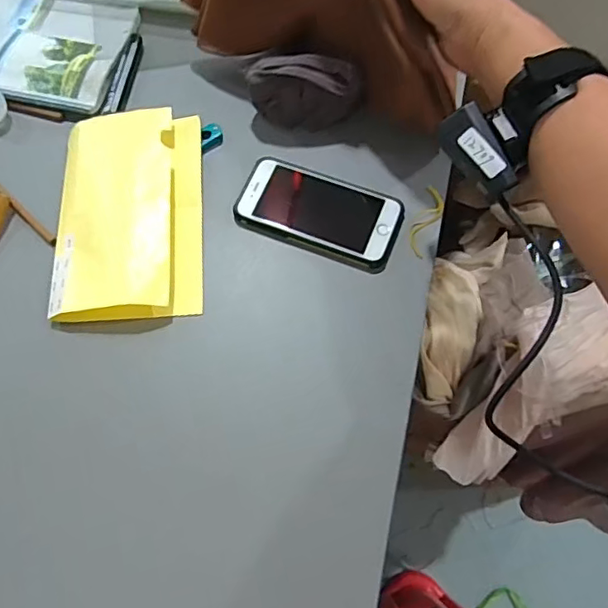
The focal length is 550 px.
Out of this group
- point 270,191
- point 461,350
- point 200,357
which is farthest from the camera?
point 461,350

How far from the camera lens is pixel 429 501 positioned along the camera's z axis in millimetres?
1035

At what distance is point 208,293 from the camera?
46.2 centimetres

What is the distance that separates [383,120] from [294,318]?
0.672 ft

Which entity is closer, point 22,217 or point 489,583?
point 22,217

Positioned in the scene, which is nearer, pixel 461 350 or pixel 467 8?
pixel 467 8

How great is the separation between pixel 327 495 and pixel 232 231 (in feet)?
0.773

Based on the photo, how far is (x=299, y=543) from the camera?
401mm

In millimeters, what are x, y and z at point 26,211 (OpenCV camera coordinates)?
(-253, -84, 485)

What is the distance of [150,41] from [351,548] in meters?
0.518

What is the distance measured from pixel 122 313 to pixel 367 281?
0.207m

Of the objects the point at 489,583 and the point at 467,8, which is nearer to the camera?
the point at 467,8

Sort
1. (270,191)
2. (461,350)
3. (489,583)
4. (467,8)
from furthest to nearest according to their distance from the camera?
(489,583) > (461,350) > (270,191) > (467,8)

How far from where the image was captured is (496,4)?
383mm

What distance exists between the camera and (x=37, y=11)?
0.567 metres

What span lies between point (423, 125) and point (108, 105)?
0.980 feet

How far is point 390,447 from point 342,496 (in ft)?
0.168

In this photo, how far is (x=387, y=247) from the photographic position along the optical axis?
0.475 metres

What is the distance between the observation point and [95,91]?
528 millimetres

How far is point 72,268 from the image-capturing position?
452 mm

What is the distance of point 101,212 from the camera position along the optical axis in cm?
46.9

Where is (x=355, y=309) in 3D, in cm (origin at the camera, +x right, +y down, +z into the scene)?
(4.2, 0.5, 45.6)

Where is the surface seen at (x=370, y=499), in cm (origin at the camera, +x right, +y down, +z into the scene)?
(4.8, 14.4, 40.2)
